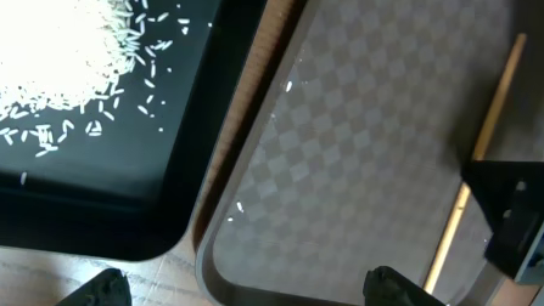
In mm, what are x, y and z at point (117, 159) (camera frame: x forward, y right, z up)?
(219, -88, -4)

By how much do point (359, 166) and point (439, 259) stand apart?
140 millimetres

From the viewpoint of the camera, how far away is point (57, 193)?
0.21 metres

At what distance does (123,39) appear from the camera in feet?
0.65

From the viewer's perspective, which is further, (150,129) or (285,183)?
(285,183)

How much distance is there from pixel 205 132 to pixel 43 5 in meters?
0.10

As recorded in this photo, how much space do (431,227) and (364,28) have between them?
0.601 ft

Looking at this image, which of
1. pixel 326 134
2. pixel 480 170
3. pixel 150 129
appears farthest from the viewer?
pixel 480 170

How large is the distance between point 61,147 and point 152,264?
96 millimetres

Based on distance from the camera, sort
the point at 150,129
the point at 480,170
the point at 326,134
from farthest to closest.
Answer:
1. the point at 480,170
2. the point at 326,134
3. the point at 150,129

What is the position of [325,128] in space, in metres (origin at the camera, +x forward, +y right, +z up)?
(0.266, 0.035, 0.017)

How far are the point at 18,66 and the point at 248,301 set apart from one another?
210mm

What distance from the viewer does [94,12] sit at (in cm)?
18.8

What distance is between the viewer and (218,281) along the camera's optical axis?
272 millimetres

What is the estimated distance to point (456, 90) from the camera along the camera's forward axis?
30.0 centimetres

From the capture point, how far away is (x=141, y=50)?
20.4 centimetres

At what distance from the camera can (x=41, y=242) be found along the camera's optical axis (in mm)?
183

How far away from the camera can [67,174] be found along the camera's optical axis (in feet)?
0.69

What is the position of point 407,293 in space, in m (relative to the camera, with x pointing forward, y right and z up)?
(0.079, 0.026, -0.027)

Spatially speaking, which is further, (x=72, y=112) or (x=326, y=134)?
(x=326, y=134)

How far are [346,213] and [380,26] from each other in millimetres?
134

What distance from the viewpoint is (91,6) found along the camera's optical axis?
7.36 inches

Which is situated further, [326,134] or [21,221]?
[326,134]
